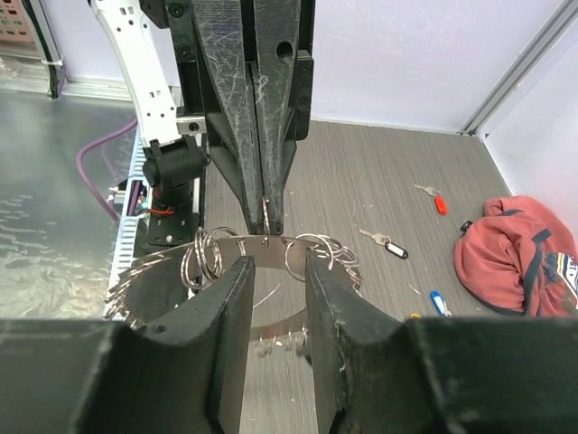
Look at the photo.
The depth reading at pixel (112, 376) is 3.5 centimeters.
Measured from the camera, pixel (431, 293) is 63.6 centimeters away.
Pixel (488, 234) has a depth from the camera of 67.9 centimeters.
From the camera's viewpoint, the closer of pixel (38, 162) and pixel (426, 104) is pixel (38, 162).
